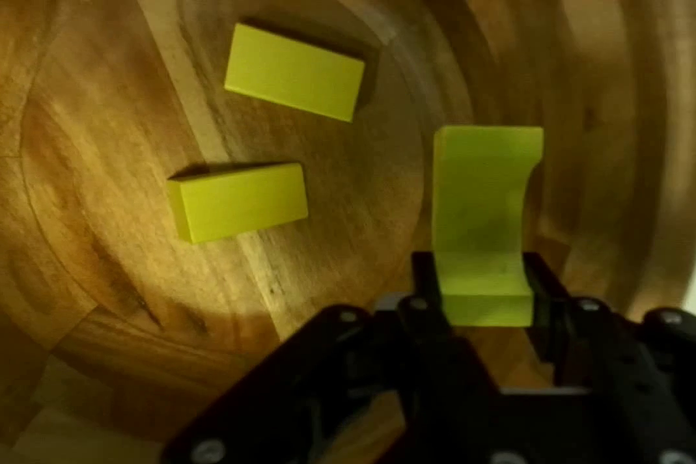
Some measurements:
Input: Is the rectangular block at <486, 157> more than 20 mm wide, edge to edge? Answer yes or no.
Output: Yes
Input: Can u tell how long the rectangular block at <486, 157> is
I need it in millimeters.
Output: 67 mm
